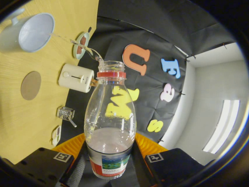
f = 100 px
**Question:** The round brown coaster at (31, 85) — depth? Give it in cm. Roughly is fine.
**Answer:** 18 cm.

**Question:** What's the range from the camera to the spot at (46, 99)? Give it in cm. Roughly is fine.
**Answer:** 30 cm.

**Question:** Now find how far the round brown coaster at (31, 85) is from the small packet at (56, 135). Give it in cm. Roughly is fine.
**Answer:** 46 cm.

